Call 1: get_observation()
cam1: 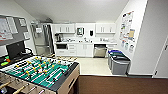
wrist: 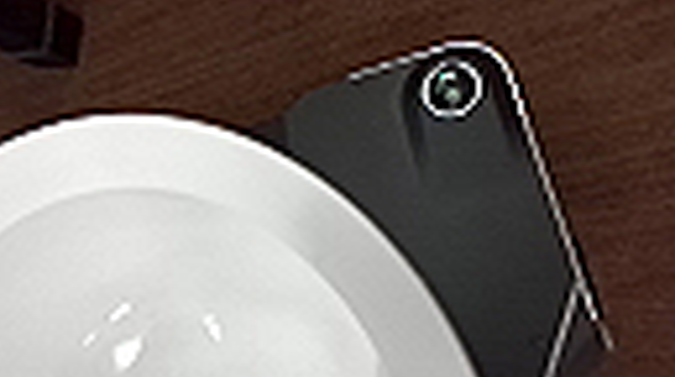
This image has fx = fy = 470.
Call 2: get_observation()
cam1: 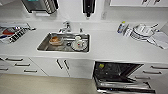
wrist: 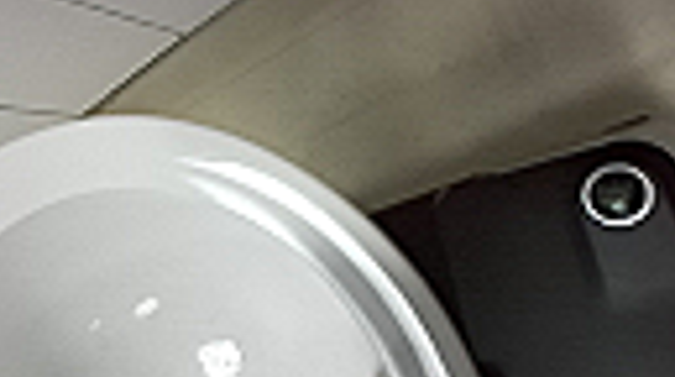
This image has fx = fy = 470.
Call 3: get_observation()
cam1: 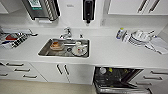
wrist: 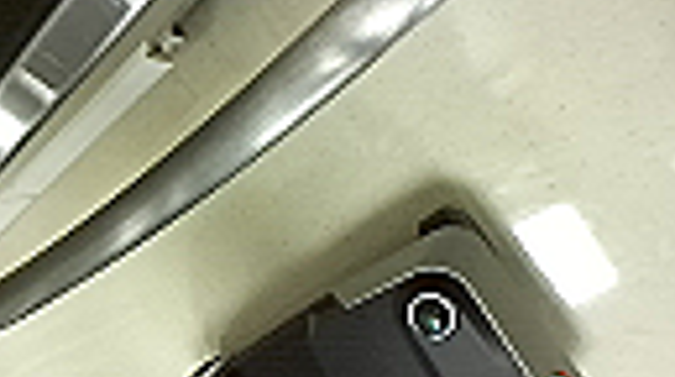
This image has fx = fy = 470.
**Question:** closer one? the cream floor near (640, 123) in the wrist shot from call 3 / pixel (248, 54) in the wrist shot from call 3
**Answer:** The cream floor near (640, 123) in the wrist shot from call 3

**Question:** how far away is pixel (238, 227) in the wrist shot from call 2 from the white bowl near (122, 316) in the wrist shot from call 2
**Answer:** About 7 cm

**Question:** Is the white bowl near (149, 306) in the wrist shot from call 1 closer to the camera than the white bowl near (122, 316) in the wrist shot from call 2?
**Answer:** Yes

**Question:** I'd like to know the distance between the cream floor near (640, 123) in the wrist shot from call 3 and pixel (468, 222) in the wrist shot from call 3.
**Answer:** About 28 cm

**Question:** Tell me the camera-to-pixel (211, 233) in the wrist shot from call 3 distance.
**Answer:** About 97 cm

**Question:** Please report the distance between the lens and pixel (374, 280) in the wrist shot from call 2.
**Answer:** About 14 cm

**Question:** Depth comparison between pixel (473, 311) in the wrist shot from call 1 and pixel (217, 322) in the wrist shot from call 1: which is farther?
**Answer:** Pixel (473, 311) in the wrist shot from call 1

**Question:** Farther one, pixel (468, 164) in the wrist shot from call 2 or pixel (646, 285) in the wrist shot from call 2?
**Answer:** Pixel (468, 164) in the wrist shot from call 2

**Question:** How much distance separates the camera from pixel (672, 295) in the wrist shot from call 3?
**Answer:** About 69 cm

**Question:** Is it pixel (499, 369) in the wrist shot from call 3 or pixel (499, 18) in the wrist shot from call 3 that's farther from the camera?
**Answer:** Pixel (499, 18) in the wrist shot from call 3

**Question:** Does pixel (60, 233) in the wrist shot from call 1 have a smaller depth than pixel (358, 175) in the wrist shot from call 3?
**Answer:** Yes

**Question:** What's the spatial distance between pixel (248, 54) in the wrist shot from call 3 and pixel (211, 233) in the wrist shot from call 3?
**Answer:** About 36 cm

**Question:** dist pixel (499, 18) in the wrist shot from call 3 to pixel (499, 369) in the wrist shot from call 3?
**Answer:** About 52 cm

